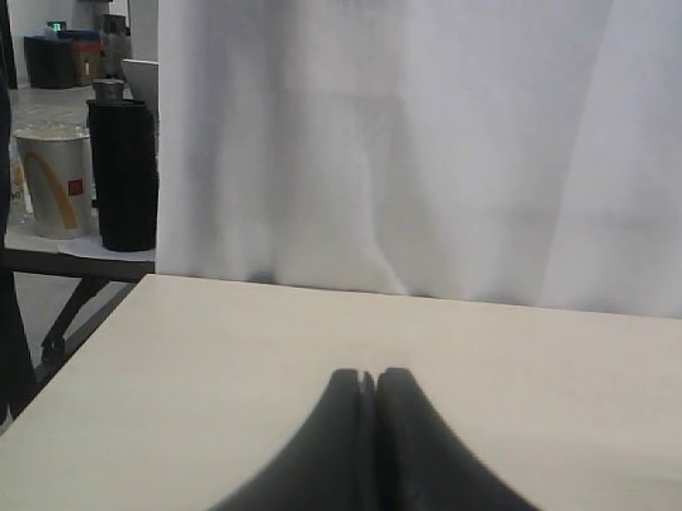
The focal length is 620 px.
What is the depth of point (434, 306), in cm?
69.6
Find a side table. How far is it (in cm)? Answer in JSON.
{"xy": [65, 259], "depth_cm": 78.0}
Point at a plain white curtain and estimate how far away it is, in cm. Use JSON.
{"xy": [483, 154], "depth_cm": 64.5}
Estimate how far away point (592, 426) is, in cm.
50.9
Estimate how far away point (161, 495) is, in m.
0.40
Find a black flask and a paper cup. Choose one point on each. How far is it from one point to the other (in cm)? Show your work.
Black flask: pixel (126, 171), depth ≈ 77.6 cm
Paper cup: pixel (55, 184), depth ≈ 78.2 cm
Difference in the image plane ≈ 9.1 cm
Depth difference = 78.2 − 77.6 = 0.6 cm
Distance = √(difference in the image plane² + depth difference²) = √(9.1² + 0.6²) = 9.1 cm
